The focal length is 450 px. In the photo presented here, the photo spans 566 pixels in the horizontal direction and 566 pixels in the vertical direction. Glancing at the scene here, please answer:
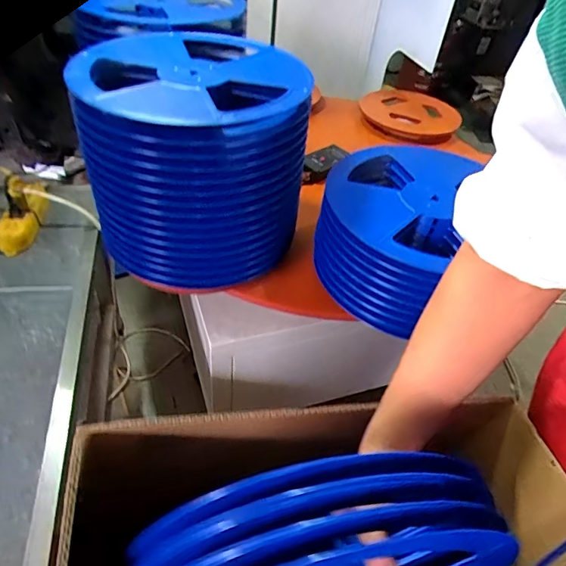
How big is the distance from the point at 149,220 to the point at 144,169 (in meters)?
0.078

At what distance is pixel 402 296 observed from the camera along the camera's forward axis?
23.89 inches

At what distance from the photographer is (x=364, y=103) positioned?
3.960ft

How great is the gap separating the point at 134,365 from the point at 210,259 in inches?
25.72

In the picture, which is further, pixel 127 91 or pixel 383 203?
pixel 383 203

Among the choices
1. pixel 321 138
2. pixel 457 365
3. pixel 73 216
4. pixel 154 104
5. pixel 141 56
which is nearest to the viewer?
pixel 457 365

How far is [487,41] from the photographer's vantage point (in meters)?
2.436

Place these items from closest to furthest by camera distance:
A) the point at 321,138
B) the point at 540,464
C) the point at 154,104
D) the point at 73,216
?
the point at 154,104
the point at 540,464
the point at 73,216
the point at 321,138

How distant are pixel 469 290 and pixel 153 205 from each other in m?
0.392

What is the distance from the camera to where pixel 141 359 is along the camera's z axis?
118.9cm

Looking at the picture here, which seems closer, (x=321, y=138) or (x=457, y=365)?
(x=457, y=365)

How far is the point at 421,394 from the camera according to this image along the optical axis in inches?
15.43

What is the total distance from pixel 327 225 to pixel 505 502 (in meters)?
0.434

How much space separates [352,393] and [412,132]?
655mm

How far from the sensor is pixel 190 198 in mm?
561

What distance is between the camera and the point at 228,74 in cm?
62.7

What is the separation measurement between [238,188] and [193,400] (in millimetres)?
709

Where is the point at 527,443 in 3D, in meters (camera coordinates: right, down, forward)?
(0.317, 0.208, 0.583)

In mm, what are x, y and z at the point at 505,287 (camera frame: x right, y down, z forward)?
(180, 4, 364)

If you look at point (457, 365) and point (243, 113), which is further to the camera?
point (243, 113)

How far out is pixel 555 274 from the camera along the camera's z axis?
308 mm

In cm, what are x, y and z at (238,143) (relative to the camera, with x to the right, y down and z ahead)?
(-5.3, -16.7, 53.9)

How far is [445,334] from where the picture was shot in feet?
1.266
